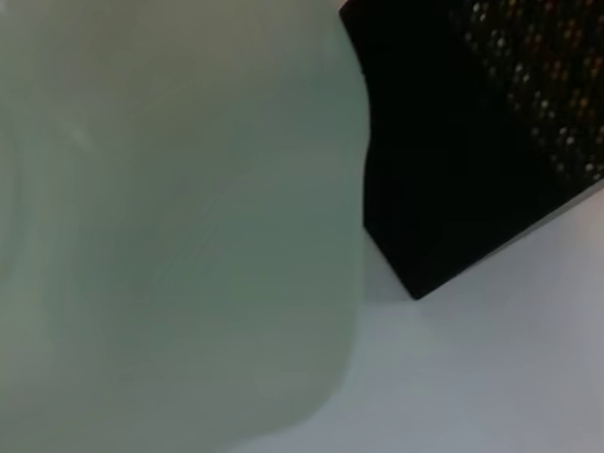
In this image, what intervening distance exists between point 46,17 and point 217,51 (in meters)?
0.044

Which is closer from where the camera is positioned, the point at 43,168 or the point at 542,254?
the point at 43,168

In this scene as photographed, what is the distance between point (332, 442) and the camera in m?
0.249

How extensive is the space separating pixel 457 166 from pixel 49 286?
10.0cm

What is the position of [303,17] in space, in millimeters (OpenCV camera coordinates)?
(0, -49, 245)

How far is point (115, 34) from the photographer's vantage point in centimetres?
25.4

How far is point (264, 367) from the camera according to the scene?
0.246 metres

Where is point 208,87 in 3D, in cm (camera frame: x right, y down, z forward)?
(-2.3, -3.4, 25.0)

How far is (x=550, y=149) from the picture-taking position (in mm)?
230

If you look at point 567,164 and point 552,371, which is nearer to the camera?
point 567,164

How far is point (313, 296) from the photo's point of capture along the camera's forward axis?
0.831ft

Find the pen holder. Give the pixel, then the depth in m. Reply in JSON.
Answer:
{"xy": [516, 80], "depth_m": 0.230}

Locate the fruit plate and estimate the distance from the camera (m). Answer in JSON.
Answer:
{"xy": [244, 281], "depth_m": 0.247}

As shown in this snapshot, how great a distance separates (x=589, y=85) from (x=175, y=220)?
0.097 meters

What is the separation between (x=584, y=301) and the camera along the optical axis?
12.32 inches

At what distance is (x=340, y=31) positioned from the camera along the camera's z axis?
0.806 ft

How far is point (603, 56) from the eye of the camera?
21.4 cm
